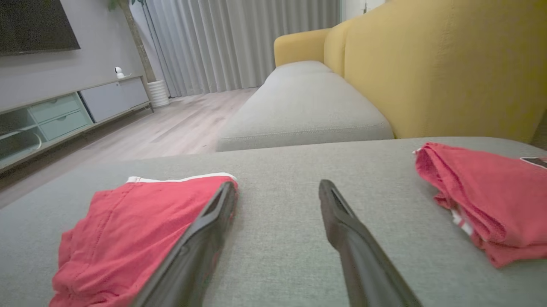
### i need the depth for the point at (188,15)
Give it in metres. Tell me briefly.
The range from the camera to the point at (188,15) is 3.23 meters.

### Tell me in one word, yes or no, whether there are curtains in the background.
Yes

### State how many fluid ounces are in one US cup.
8 fluid ounces

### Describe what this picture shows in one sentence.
A gripper's two dark fingers reach over a grey sofa seat with folded red fabric on either side, in a living room with a yellow sofa back, grey curtains, a low cabinet and a wall-mounted screen.

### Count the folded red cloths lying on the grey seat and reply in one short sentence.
There are two folded red cloths.

